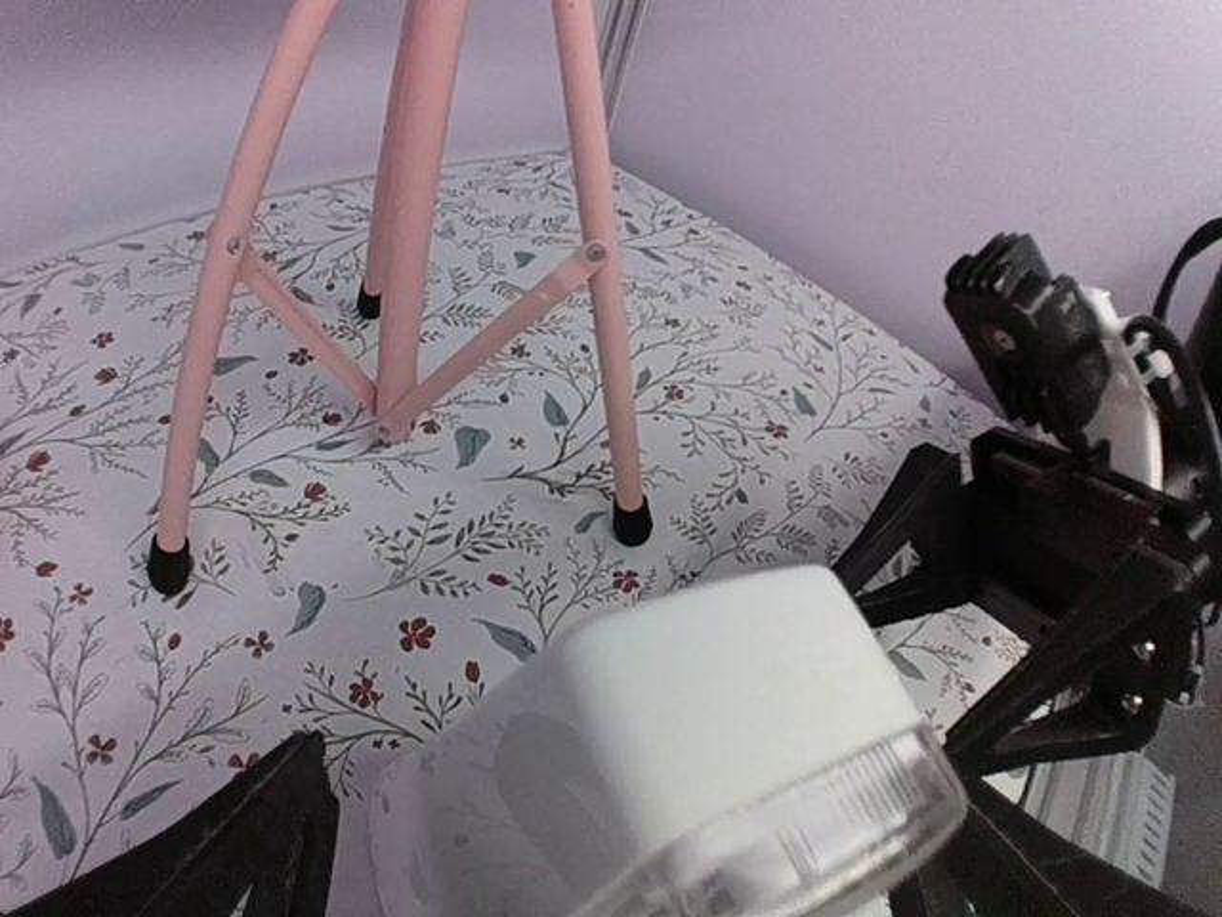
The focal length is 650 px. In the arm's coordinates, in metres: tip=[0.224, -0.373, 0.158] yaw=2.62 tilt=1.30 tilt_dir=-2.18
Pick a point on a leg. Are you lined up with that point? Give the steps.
Leg: at (596, 172)
Spot straight below the gripper: (607, 779)
Gap right in the picture ~ -0.011 m
Gap up in the picture ~ 0.188 m
Picture right, in the arm's axes = (cos(yaw), sin(yaw)) = (cos(2.62), sin(2.62)) = (-0.867, 0.498)
Picture up, in the arm's axes = (-sin(yaw), cos(yaw)) = (-0.498, -0.867)
Move = gap right * picture right + gap up * picture up = -0.011 * (-0.867, 0.498) + 0.188 * (-0.498, -0.867) = (-0.084, -0.168) m
Goal = tip + move = (0.224, -0.373) + (-0.084, -0.168) = (0.140, -0.541) m
Length of the move = sqrt((-0.084)**2 + (-0.168)**2) = 0.188 m
Lined up (within 0.02 m)? 0.188 >= 0.02, so no
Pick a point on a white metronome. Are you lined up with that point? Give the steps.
White metronome: at (718, 753)
Spot straight below the gripper: (607, 779)
Gap right in the picture ~ -0.002 m
Gap up in the picture ~ -0.013 m (measured in the arm's xy plane; from this camera angle, the point appears above the landing spot)
Picture right, in the arm's axes = (cos(yaw), sin(yaw)) = (cos(2.62), sin(2.62)) = (-0.867, 0.498)
Picture up, in the arm's axes = (-sin(yaw), cos(yaw)) = (-0.498, -0.867)
Move = gap right * picture right + gap up * picture up = -0.002 * (-0.867, 0.498) + (-0.013) * (-0.498, -0.867) = (0.008, 0.010) m
Goal = tip + move = (0.224, -0.373) + (0.008, 0.010) = (0.232, -0.363) m
Length of the move = sqrt(0.008**2 + 0.010**2) = 0.013 m
Lined up (within 0.02 m)? 0.013 < 0.02, so yes
